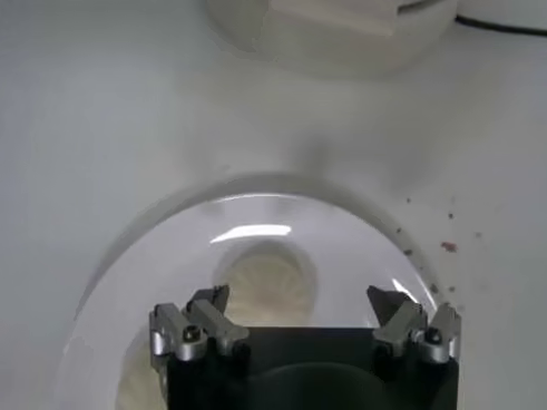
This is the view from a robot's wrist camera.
Length of the straight line joining the bun at pixel x=267, y=281 and the spot at pixel x=298, y=75?
a) 0.196 m
b) 0.140 m
c) 0.275 m
d) 0.385 m
=> a)
From where this photo was taken, how far away is the bun at pixel x=267, y=281?
a) 0.813 m
b) 0.506 m
c) 0.315 m
d) 0.196 m
=> c)
Is it more than 0.59 m from the camera to the spot at pixel x=460, y=386?
a) No
b) Yes
=> a)
Compute the depth of the spot at pixel x=204, y=182 in camera coordinates.
a) 0.523 m
b) 0.332 m
c) 0.211 m
=> b)
Find the distance between the spot at pixel x=460, y=386 and the spot at pixel x=204, y=182.
a) 0.067 m
b) 0.291 m
c) 0.032 m
d) 0.139 m
=> b)
From where this photo was taken, how far away is the spot at pixel x=407, y=288?
a) 0.183 m
b) 0.315 m
c) 0.107 m
=> b)
